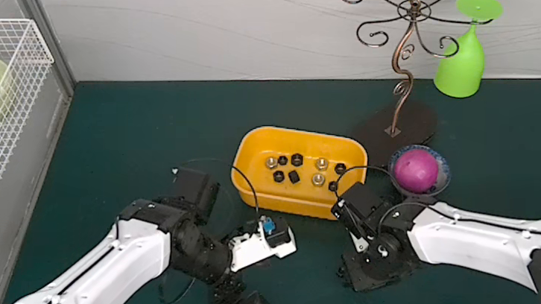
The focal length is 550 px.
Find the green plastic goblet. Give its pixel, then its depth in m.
(457, 74), 0.957 m
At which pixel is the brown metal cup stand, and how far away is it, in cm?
(415, 13), 90.3 cm
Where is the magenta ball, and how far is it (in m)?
(416, 170), 1.004 m
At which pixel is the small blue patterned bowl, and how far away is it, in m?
(418, 169), 1.001 m
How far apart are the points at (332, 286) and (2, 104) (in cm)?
57.6
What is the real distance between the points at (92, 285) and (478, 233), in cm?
40.3
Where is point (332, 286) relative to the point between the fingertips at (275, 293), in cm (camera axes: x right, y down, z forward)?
9.1, 2.1, 11.6
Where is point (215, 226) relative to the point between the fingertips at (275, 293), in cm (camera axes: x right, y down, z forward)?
-7.7, -11.4, -7.3
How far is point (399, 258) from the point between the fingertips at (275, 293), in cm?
22.4
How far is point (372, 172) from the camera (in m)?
1.034
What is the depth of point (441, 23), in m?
0.923
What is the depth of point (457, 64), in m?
0.941
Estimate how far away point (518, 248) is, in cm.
54.2
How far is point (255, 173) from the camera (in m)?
1.071
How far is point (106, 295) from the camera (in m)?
0.511
